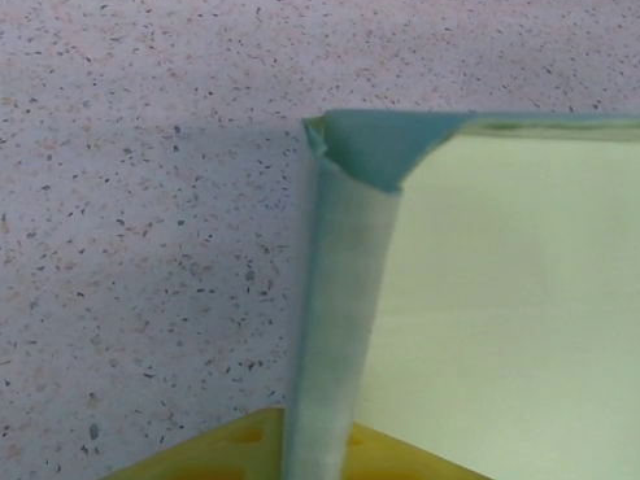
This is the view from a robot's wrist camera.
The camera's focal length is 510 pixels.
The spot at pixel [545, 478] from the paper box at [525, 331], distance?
The distance is about 4.4 cm.
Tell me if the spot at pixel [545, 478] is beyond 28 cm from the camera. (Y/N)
N
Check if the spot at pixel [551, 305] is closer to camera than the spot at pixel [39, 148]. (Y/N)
Y
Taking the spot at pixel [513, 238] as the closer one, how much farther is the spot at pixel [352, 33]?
Roughly 19.7 cm farther from the camera.
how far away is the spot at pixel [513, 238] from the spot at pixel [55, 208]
Just about 18.4 cm.
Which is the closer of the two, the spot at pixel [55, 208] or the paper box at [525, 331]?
The paper box at [525, 331], I think.
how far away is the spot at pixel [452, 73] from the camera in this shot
31.5 cm or so.
